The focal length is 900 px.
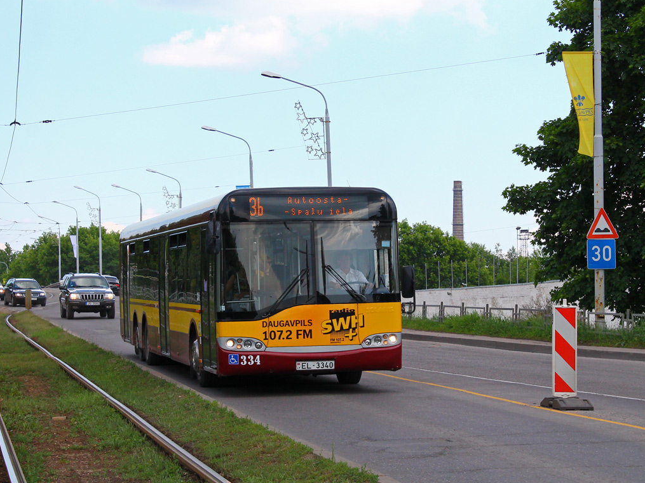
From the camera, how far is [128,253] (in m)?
19.8

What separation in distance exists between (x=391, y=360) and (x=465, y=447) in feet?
14.1

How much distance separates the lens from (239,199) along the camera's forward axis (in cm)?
1240

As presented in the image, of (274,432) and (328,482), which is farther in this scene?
(274,432)

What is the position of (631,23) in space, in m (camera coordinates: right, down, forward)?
(8.73, -6.18, 25.49)

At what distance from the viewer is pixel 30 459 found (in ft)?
26.1

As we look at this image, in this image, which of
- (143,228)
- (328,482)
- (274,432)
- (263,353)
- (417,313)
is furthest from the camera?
(417,313)

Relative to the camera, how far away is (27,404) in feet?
38.0

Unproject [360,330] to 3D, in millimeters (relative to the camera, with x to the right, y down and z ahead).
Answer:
(518, 1218, 12223)

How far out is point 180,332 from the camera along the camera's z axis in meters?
14.8

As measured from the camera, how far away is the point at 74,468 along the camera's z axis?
7.75 metres

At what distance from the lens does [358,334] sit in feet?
40.1

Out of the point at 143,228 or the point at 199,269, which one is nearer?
the point at 199,269

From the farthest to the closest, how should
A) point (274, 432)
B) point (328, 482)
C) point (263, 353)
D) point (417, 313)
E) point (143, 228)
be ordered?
point (417, 313) → point (143, 228) → point (263, 353) → point (274, 432) → point (328, 482)

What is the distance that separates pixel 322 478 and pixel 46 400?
6.64 meters

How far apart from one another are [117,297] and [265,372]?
59.8 metres

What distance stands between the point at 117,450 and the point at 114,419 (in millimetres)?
1665

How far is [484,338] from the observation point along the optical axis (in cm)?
2355

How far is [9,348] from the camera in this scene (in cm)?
2136

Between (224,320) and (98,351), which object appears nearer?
(224,320)

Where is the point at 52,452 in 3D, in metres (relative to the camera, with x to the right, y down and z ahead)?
(-2.54, 1.99, 8.43)

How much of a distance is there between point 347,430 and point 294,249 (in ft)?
11.7

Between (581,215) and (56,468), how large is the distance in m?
21.8
